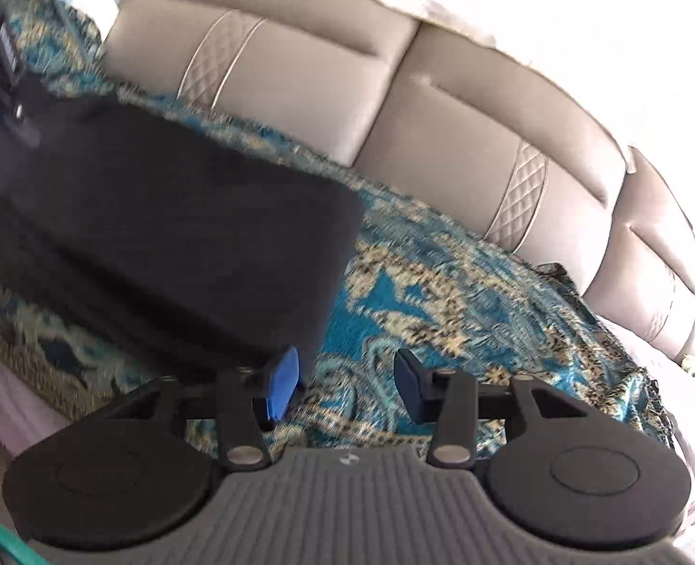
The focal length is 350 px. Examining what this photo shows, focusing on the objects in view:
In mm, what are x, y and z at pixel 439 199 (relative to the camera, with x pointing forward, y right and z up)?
(661, 179, 161)

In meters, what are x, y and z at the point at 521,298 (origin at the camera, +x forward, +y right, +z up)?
(0.384, 0.206, -0.021)

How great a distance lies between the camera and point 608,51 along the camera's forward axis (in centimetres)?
59.6

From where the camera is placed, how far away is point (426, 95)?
24.91 inches

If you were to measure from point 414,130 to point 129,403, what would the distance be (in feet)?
2.213

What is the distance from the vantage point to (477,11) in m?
0.590

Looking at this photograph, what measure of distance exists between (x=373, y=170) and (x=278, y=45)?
314 mm

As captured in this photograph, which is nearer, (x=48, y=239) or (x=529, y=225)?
(x=48, y=239)

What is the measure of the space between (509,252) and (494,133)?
0.254 metres

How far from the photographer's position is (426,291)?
29.8 centimetres

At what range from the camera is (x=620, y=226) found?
751 millimetres

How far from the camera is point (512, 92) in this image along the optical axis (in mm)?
631

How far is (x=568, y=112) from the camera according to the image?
0.644 meters

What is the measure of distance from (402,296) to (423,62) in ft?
1.968

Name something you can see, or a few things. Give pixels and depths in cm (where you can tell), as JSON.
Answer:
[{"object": "teal paisley throw", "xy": [430, 307], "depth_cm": 28.2}, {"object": "dark navy fabric pants", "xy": [173, 231]}]

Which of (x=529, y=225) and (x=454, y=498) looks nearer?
(x=454, y=498)

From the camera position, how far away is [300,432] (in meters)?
0.157
